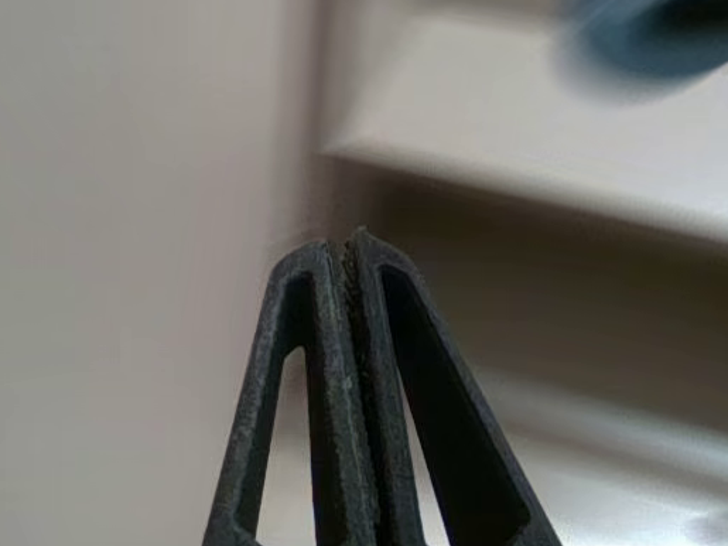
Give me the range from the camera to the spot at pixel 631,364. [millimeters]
about 1344mm
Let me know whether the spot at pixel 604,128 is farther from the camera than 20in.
yes
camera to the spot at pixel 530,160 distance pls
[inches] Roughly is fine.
about 44in
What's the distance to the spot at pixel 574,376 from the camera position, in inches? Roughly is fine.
about 52in
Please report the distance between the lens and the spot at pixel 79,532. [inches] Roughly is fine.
about 25in
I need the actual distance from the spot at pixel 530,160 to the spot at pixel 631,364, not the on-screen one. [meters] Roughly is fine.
about 0.39m
